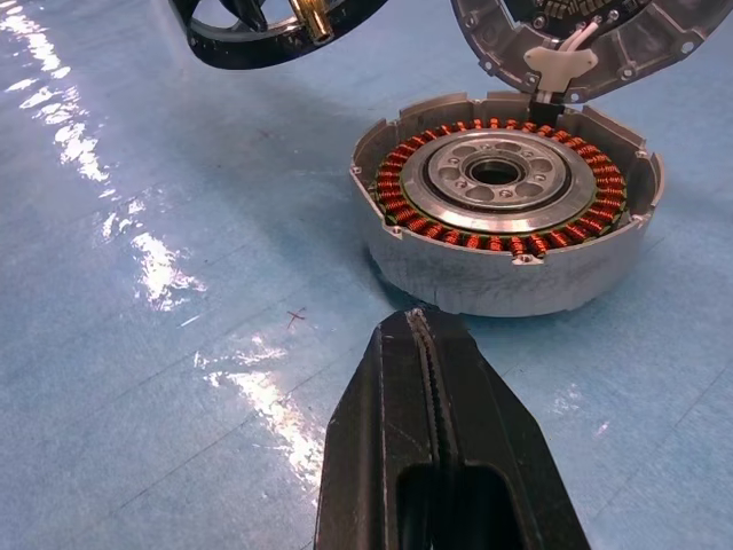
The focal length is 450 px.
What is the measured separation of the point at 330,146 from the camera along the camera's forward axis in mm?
230

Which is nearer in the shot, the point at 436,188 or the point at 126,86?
the point at 436,188

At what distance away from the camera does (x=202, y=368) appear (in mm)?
144

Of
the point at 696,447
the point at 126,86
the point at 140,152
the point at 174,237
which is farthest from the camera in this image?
the point at 126,86

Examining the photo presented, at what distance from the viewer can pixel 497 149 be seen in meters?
0.16

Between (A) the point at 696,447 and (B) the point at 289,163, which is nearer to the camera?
(A) the point at 696,447

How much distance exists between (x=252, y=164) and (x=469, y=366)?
18.2cm

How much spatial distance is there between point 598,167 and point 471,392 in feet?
0.38

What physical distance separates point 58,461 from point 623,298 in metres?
0.18

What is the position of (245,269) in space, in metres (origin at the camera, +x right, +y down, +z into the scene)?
(-0.044, -0.002, 0.174)

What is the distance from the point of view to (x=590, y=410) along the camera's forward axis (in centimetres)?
12.1

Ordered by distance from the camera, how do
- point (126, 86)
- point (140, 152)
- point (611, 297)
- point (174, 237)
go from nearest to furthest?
1. point (611, 297)
2. point (174, 237)
3. point (140, 152)
4. point (126, 86)

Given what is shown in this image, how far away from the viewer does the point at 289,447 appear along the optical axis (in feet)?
0.40

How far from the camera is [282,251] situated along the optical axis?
0.18 metres

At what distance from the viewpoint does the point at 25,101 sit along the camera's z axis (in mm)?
323

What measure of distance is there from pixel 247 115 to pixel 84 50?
0.23 meters

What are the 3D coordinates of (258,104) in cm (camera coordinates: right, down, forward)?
(-6.2, -10.4, 27.5)

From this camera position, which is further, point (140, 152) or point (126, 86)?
point (126, 86)

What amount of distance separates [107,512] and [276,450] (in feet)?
0.15

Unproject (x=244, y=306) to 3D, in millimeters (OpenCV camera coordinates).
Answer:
(-41, 11, 161)

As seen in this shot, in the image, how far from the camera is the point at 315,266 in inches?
6.72

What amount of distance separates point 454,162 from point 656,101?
0.15m

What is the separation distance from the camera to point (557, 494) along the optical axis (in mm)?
58
